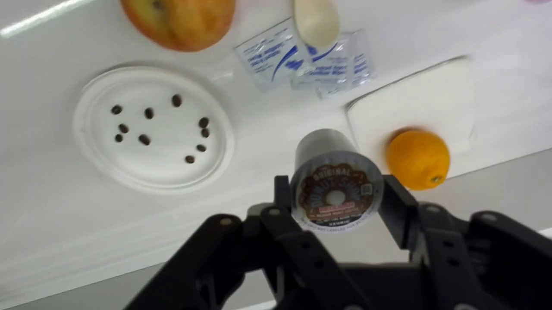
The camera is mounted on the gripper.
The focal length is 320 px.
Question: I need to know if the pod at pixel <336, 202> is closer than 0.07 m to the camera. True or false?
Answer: False

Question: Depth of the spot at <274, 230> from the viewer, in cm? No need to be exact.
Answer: The spot at <274, 230> sits about 11 cm away.

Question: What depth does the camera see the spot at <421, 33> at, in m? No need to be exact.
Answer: 0.29 m or so.

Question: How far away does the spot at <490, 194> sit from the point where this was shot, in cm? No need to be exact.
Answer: Maybe 38 cm.

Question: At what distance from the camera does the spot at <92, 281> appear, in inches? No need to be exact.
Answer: 18 in, roughly.

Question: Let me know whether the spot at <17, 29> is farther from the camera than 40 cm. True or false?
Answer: False

